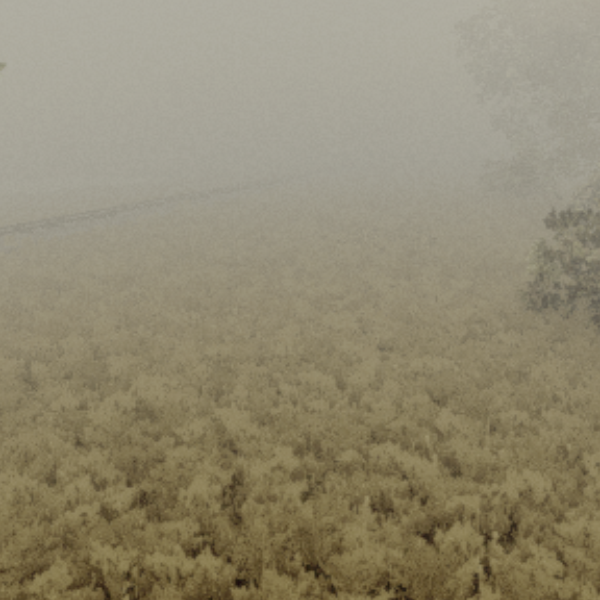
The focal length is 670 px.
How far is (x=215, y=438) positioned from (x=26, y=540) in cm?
316

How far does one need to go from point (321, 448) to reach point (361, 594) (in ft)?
11.5

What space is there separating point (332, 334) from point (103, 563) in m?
8.21

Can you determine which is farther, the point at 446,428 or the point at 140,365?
the point at 140,365

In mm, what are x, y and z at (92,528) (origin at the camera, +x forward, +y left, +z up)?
(8384, 2650, -2867)

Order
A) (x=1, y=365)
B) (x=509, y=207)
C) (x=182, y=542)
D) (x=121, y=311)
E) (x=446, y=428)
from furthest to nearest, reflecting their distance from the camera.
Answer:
(x=509, y=207) > (x=121, y=311) > (x=1, y=365) > (x=446, y=428) > (x=182, y=542)

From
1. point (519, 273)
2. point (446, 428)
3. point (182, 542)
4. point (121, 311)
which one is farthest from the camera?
point (519, 273)

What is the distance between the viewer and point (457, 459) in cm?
1048

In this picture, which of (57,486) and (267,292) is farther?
(267,292)

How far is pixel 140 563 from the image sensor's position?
25.7 feet

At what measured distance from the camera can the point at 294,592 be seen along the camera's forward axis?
721 cm

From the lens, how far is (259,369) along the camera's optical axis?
43.1 ft

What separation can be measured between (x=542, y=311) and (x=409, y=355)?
5833mm

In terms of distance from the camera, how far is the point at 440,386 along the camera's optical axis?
473 inches

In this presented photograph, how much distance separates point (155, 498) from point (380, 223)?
23637 millimetres

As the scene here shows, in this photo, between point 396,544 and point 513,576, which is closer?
point 513,576

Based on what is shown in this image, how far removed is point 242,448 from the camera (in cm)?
1041

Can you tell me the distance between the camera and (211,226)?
34173mm

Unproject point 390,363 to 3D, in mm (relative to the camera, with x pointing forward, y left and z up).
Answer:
(14171, -1798, -1282)

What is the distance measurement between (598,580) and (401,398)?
4.69 m

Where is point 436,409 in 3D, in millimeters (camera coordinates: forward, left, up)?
(11295, -2158, -1754)

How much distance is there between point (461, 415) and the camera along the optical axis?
1100 centimetres
